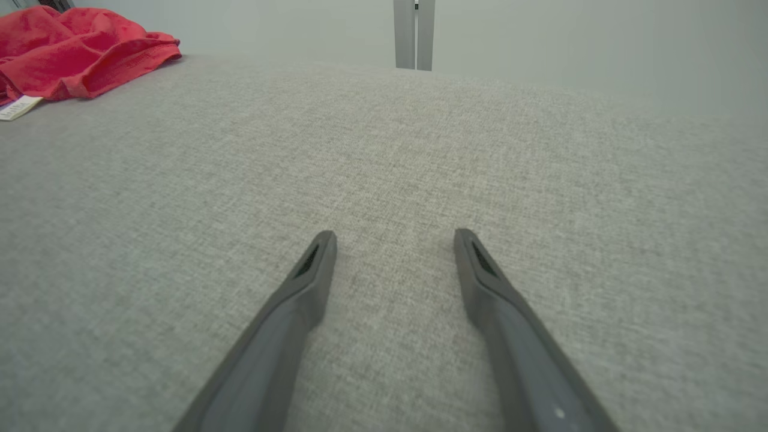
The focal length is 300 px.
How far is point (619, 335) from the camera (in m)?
0.08
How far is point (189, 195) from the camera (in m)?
0.13
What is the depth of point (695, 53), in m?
0.42
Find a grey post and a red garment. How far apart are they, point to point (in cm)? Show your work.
Grey post: at (416, 32), depth ≈ 55.3 cm
Red garment: at (72, 48), depth ≈ 26.3 cm
Offset across the image ≈ 39.8 cm
Depth offset = 55.3 - 26.3 = 29.0 cm
Total distance = √(offset across the image² + depth offset²) = √(39.8² + 29.0²) = 49.2 cm
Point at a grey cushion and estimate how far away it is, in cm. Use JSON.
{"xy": [384, 150], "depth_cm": 14.6}
